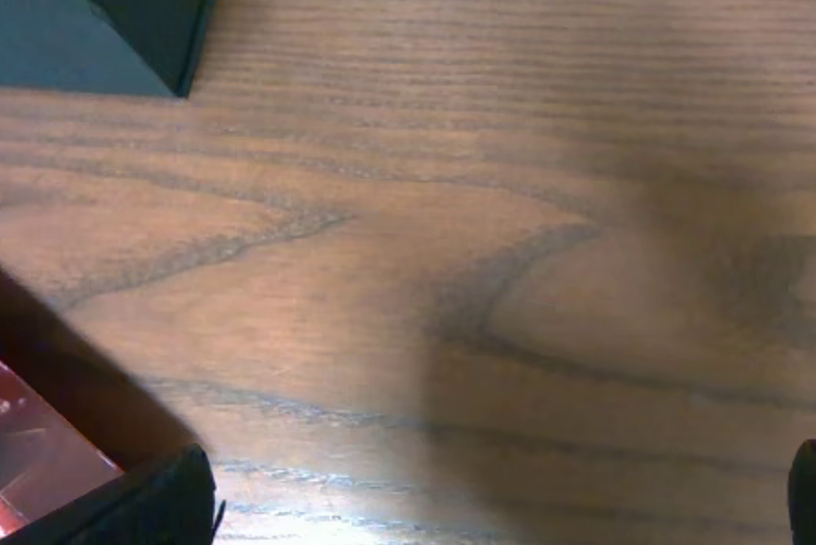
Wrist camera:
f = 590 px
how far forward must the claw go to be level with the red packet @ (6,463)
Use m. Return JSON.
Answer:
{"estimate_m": 0.034}
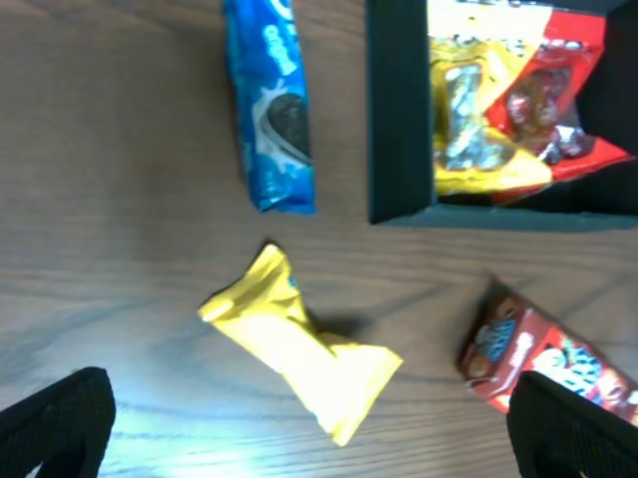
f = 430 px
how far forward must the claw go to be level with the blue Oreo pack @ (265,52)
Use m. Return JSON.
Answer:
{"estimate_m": 0.224}
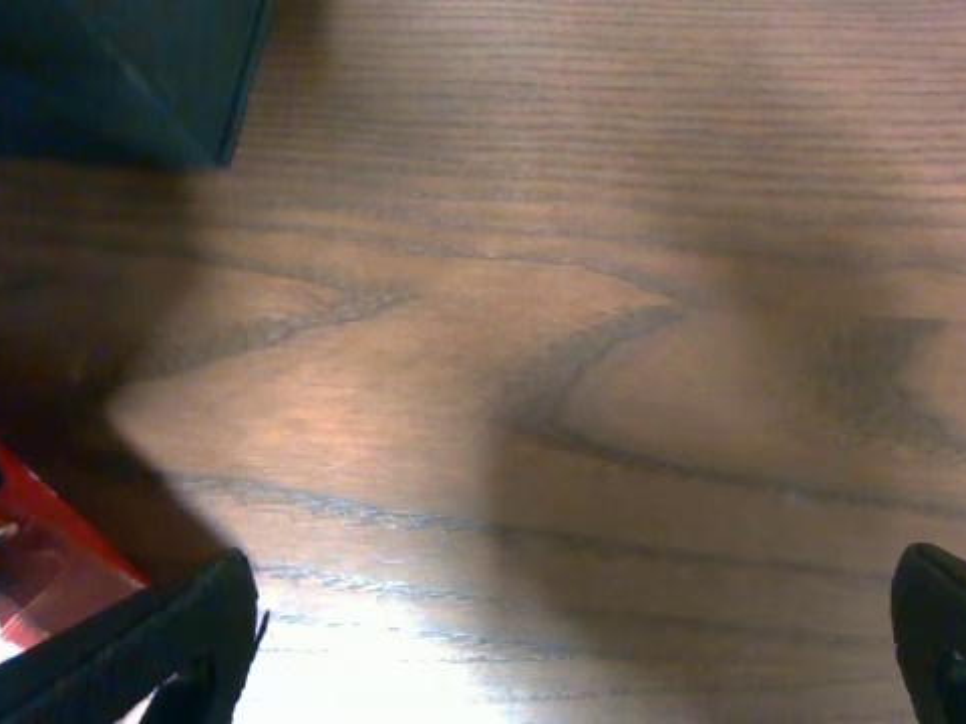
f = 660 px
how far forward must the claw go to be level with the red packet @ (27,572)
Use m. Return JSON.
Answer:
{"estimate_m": 0.032}
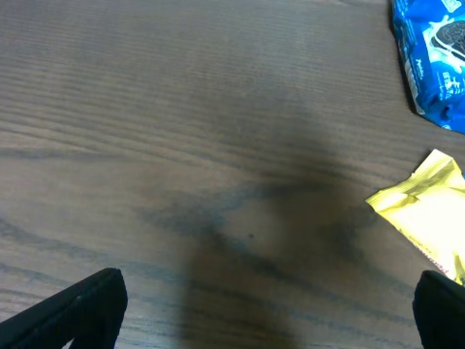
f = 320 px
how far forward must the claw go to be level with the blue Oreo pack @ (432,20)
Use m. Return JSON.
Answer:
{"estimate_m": 0.192}
